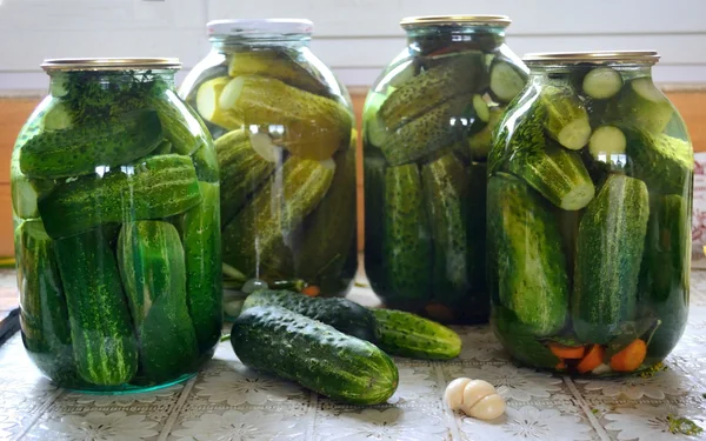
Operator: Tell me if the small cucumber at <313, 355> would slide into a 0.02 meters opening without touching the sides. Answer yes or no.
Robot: no
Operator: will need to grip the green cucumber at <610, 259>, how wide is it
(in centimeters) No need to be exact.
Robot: My estimate is 4 centimeters.
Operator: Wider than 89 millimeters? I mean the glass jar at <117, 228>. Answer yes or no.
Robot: yes
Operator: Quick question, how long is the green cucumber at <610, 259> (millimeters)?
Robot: Roughly 118 millimeters at its longest.
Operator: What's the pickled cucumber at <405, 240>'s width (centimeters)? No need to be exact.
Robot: 4 centimeters or so.
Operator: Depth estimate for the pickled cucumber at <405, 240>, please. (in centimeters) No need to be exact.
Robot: Maybe 113 centimeters.
